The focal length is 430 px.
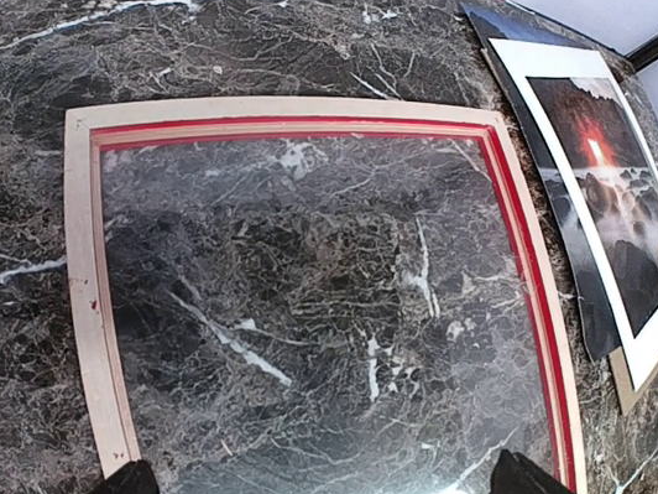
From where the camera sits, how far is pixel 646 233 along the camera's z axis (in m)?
0.435

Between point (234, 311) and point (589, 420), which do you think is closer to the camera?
point (234, 311)

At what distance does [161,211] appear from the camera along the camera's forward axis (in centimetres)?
23.1

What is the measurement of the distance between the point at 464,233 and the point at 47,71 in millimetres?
320

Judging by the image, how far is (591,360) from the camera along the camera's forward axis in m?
0.337

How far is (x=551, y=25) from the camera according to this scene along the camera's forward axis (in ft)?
1.621

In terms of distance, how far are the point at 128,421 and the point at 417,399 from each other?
17.6 centimetres

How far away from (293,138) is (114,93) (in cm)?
12.3

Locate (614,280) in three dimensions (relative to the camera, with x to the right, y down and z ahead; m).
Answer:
(0.299, 0.032, 0.375)

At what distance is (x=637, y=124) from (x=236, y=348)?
65.0 centimetres

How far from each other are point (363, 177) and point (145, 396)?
19.5 cm

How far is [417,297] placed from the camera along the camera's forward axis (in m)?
0.279

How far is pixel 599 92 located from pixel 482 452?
19.68 inches

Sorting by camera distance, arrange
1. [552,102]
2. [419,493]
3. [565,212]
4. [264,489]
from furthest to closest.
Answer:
[552,102]
[565,212]
[419,493]
[264,489]

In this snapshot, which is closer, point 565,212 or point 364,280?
point 364,280

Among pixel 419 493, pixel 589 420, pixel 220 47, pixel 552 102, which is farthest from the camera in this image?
pixel 552 102

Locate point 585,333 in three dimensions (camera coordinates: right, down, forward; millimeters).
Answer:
(237, 77, 337)

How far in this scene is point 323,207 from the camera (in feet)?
0.890

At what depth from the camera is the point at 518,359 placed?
30.1 centimetres

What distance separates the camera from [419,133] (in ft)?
1.046

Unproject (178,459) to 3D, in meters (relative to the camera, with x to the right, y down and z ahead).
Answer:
(-0.080, 0.113, 0.197)

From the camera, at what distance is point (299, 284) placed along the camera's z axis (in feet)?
0.823

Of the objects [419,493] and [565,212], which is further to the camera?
[565,212]
